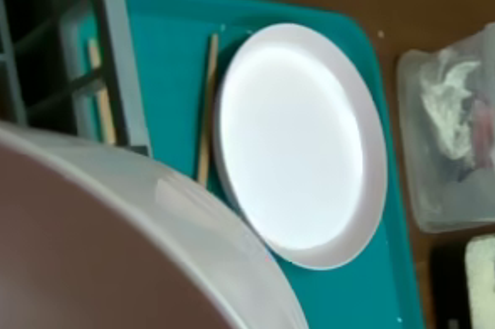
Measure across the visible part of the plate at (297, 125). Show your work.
True size: about 18.0 cm
Opposite edges: (295, 25), (306, 266)
Size in the image = sqrt((306 - 295)^2 + (266 - 25)^2) = 241 px
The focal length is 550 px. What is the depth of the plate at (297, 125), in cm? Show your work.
Depth = focal length * true size / size in the image = 550 * 18.0 / 241 = 41.1 cm
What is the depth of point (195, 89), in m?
0.357
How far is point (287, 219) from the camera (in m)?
0.407
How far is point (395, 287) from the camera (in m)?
0.517
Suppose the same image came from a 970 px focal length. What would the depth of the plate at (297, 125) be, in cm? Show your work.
Depth = focal length * true size / size in the image = 970 * 18.0 / 241 = 72.4 cm
